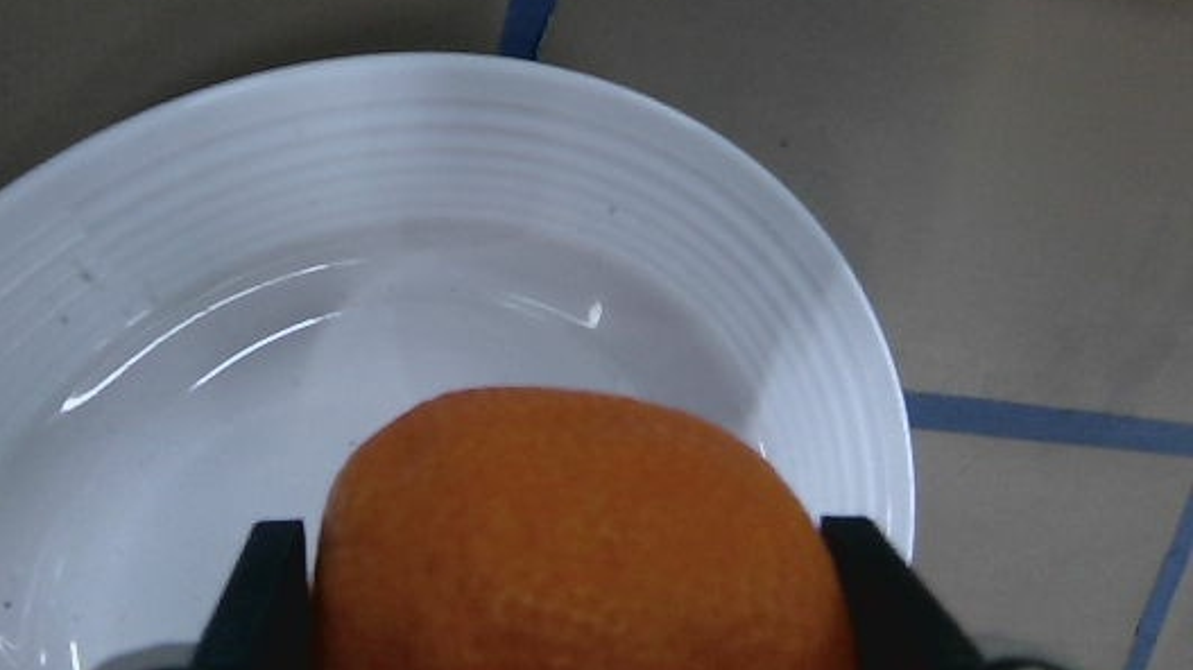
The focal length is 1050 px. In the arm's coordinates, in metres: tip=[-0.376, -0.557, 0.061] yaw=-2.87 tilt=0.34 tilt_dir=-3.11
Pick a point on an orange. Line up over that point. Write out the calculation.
Orange: pixel (567, 557)
Spot straight below the gripper: (433, 406)
Offset right in the image ≈ -0.010 m, after correcting for the viewing angle (in raw pixels, the point is right of the landing spot)
Offset up in the image ≈ 0.018 m, after correcting for the viewing angle (in raw pixels, the point is below the landing spot)
Image right, in the arm's axes = (cos(yaw), sin(yaw)) = (cos(-2.87), sin(-2.87)) = (-0.963, -0.268)
Image up, in the arm's axes = (-sin(yaw), cos(yaw)) = (0.268, -0.963)
Move = offset right × image right + offset up × image up = -0.010 × (-0.963, -0.268) + 0.018 × (0.268, -0.963) = (0.014, -0.015) m
Target = tip + move = (-0.376, -0.557) + (0.014, -0.015) = (-0.362, -0.572) m
Distance to move = √(0.014² + (-0.015)²) = 0.021 m
Already lined up (within 0.02 m)? 0.021 ≥ 0.02, so no
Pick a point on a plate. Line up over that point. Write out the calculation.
Plate: pixel (7, 490)
Spot straight below the gripper: (433, 406)
Offset right in the image ≈ -0.080 m
Offset up in the image ≈ 0.008 m, after correcting for the viewing angle (in raw pixels, the point is below the landing spot)
Image right, in the arm's axes = (cos(yaw), sin(yaw)) = (cos(-2.87), sin(-2.87)) = (-0.963, -0.268)
Image up, in the arm's axes = (-sin(yaw), cos(yaw)) = (0.268, -0.963)
Move = offset right × image right + offset up × image up = -0.080 × (-0.963, -0.268) + 0.008 × (0.268, -0.963) = (0.079, 0.014) m
Target = tip + move = (-0.376, -0.557) + (0.079, 0.014) = (-0.297, -0.543) m
Distance to move = √(0.079² + 0.014²) = 0.080 m
Already lined up (within 0.02 m)? 0.080 ≥ 0.02, so no
